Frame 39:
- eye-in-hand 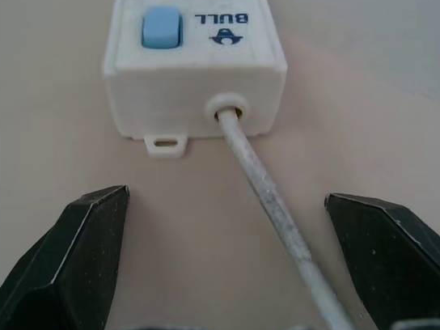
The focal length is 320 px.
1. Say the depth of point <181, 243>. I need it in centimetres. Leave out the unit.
9.5
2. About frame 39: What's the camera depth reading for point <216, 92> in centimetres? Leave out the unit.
9.9
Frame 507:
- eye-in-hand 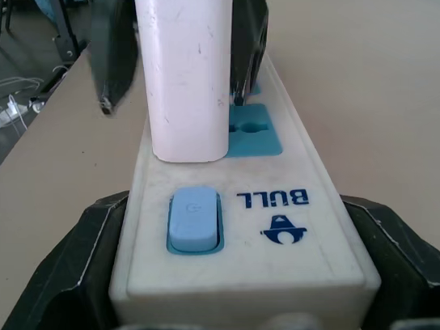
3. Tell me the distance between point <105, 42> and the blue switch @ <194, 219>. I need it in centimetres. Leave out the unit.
5.6
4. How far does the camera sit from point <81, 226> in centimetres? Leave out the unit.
7.2
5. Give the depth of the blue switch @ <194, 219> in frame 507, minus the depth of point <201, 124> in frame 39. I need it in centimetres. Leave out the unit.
-3.6
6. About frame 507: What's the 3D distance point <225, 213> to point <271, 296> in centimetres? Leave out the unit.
2.2
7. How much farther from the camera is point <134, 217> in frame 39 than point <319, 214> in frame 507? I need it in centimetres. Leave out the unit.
2.3
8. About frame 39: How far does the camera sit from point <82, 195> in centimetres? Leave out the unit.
9.5
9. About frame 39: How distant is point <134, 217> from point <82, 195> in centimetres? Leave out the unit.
1.7
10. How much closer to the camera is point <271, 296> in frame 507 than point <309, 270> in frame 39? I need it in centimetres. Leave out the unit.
2.3
